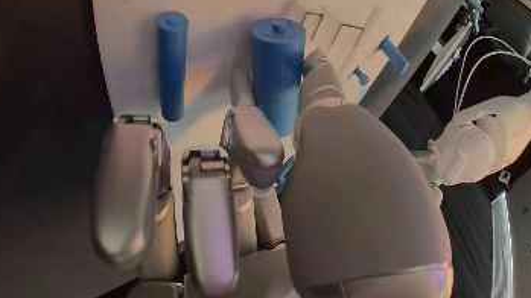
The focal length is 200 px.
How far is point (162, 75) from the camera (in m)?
0.08
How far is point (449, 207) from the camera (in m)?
1.42
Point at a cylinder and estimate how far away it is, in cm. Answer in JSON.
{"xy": [277, 64], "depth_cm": 10.9}
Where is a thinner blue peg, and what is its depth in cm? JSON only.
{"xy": [172, 64], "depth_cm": 8.1}
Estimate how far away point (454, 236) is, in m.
1.28
